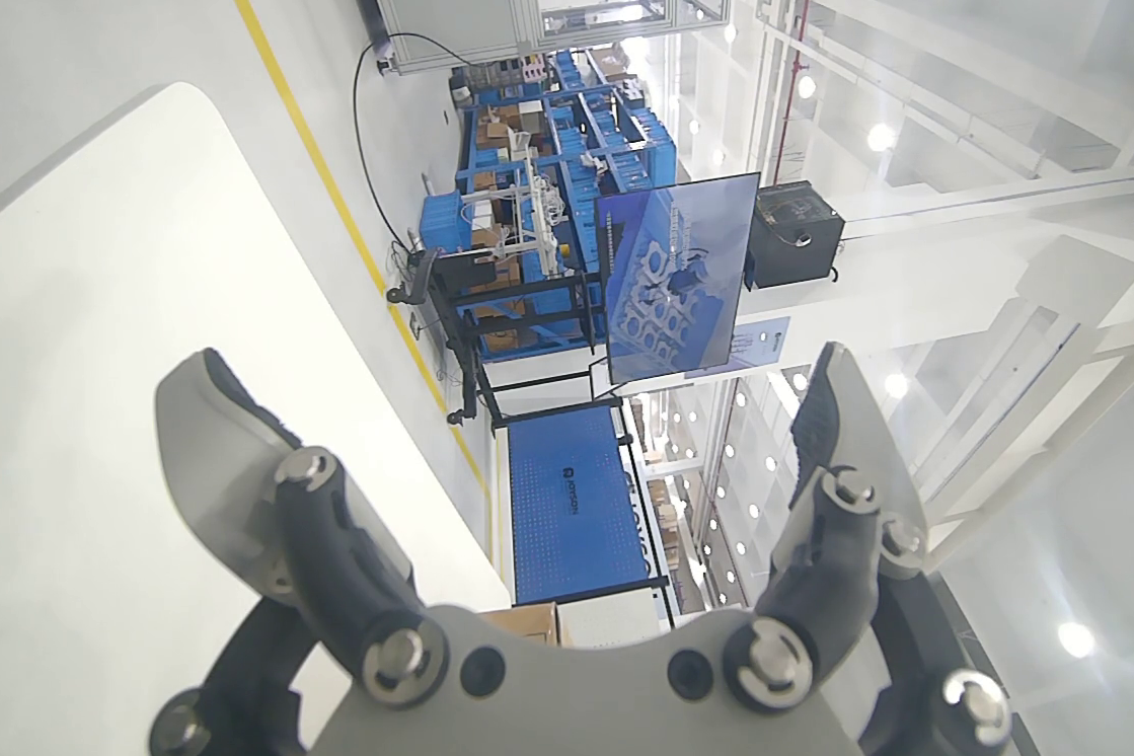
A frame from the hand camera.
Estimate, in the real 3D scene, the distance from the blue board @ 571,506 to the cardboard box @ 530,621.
around 137.7 inches

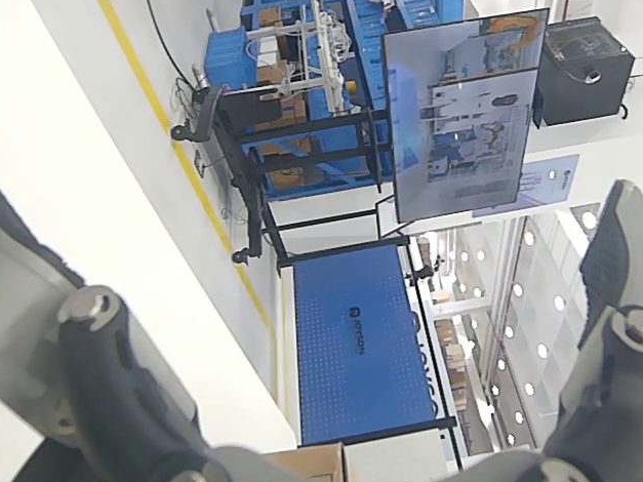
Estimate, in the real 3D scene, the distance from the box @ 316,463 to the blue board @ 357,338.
around 138.5 inches

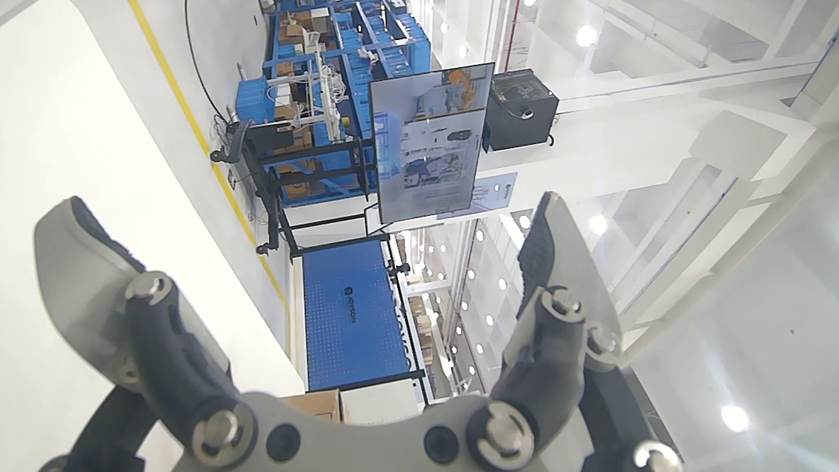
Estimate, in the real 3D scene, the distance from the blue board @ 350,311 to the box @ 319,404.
around 138.5 inches

